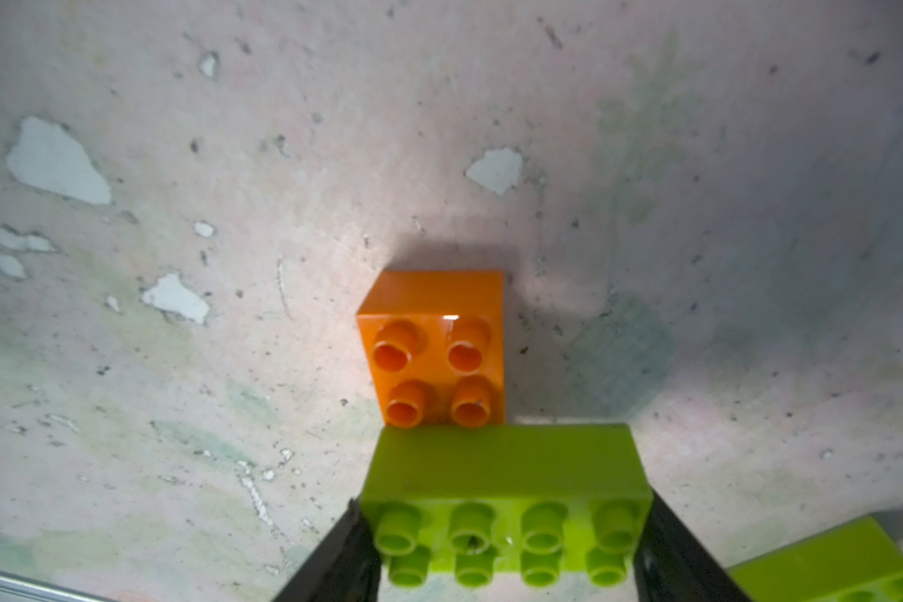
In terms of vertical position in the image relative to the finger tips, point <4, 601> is further down.
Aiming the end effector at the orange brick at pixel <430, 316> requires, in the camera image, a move up.
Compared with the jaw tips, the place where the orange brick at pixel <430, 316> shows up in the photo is higher.
